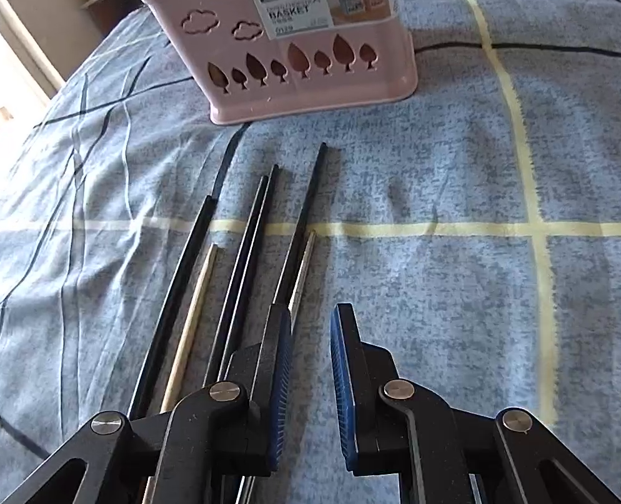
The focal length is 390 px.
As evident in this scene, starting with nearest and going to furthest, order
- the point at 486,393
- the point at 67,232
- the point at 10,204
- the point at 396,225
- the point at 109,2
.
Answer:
the point at 486,393 → the point at 396,225 → the point at 67,232 → the point at 10,204 → the point at 109,2

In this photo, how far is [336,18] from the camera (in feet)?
0.59

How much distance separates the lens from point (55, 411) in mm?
170

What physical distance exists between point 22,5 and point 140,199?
1384mm

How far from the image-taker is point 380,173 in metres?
0.19

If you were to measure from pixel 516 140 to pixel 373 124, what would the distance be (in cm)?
8.1

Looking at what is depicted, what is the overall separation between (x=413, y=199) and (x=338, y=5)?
0.11 metres

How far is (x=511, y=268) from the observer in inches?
5.61

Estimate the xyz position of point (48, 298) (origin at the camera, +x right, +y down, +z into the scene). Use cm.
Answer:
(-17.7, 3.6, 21.6)

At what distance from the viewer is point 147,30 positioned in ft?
1.45

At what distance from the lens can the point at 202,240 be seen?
0.666 ft

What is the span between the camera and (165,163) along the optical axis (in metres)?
0.24

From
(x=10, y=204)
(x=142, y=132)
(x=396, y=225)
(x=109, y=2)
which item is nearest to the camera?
(x=396, y=225)

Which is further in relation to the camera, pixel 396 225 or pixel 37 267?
pixel 37 267

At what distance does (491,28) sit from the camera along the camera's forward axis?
228 mm

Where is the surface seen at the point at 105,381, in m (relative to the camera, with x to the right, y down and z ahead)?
(-0.106, 0.070, 0.172)

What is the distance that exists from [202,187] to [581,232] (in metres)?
0.21

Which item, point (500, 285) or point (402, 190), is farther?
point (402, 190)

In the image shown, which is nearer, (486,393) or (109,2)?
(486,393)

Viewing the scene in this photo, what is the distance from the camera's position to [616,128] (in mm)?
153

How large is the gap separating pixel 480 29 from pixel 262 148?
0.19 metres

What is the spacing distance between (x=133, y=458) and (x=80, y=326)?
0.16 metres

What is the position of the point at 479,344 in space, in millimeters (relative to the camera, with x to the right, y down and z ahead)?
(64, 36, 134)
